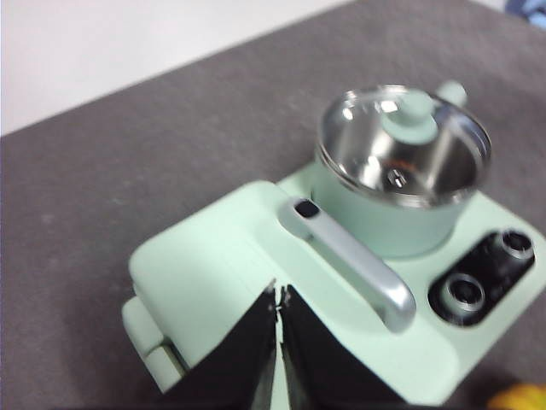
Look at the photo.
Input: To head to the pumpkin, should the lid move down or up in the image?
Output: down
Input: From the camera's perspective, does the lid sit right or left of the hand?
Output: right
Input: In the photo, does the pumpkin need to be moved right or left to come in line with the stationary gripper?
Output: left
